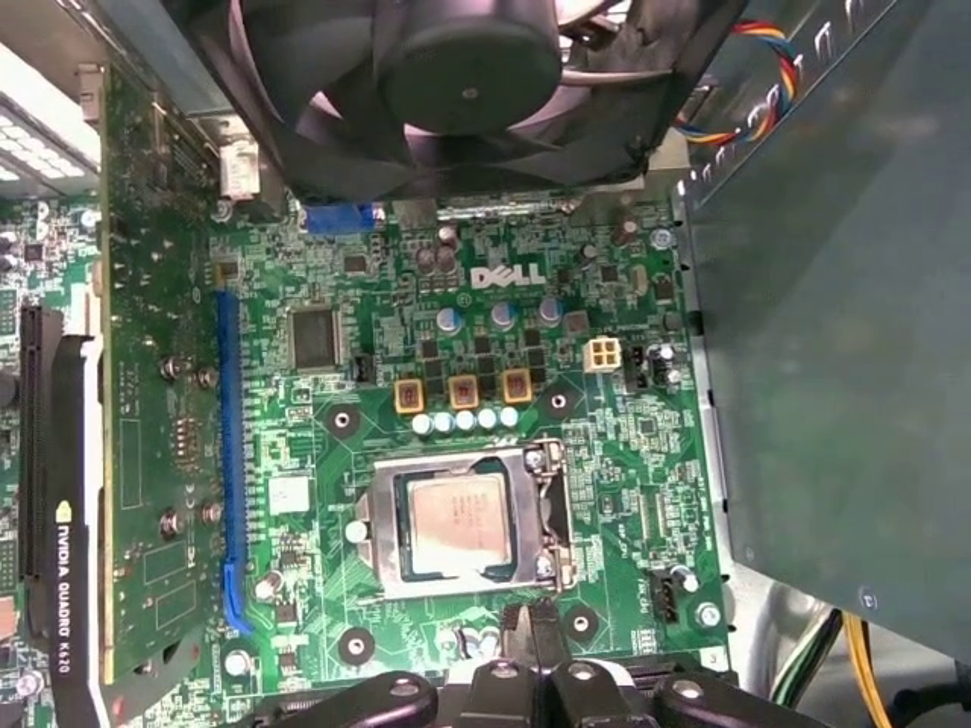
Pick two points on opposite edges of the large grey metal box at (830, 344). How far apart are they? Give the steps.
Physical size ≈ 13.3 cm
Edges: (830, 70), (830, 602)
Size in pixels = 602 - 70 = 532 px
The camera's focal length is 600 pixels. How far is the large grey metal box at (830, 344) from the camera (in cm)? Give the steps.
Distance = focal length × physical size / size in pixels = 600 × 13.3 / 532 = 15.0 cm
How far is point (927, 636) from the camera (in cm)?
12.3
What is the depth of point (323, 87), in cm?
12.8
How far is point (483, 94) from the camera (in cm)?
12.2
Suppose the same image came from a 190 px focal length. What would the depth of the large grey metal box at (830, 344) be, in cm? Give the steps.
Distance = focal length × physical size / size in pixels = 190 × 13.3 / 532 = 4.8 cm
